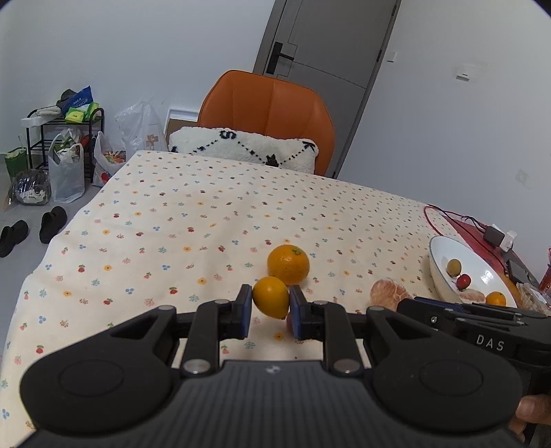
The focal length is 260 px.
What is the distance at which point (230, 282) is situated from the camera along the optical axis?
8.87 inches

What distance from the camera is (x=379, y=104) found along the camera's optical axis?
5.139ft

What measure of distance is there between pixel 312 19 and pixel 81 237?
185.7 cm

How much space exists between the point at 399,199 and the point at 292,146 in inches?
15.61

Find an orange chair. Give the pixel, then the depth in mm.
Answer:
(269, 103), 824 mm

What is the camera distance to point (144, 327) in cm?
8.4

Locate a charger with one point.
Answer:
[496,236]

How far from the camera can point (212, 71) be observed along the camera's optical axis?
143.6 cm

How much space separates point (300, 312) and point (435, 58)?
5.494ft

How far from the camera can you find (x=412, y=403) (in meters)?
0.041

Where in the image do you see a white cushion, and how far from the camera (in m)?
(241, 146), 0.708 m

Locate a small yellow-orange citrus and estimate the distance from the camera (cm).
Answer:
(270,297), 14.6 cm

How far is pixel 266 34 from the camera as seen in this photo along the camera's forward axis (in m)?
1.321

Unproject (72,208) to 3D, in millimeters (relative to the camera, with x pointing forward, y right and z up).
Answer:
(1222, -1239, 134)

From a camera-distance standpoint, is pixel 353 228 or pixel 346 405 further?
pixel 353 228

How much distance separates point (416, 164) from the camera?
1.246 meters

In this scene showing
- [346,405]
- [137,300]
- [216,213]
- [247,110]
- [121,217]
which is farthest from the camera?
[247,110]

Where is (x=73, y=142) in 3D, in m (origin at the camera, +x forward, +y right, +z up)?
(1.166, -1.239, 0.544)

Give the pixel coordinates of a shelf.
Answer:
(56, 122)

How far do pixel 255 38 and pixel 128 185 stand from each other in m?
1.592

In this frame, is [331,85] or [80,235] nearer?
[80,235]

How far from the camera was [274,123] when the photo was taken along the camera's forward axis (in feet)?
2.794

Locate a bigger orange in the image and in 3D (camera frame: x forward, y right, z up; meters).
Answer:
(288, 264), at (0.226, 0.014, -0.031)
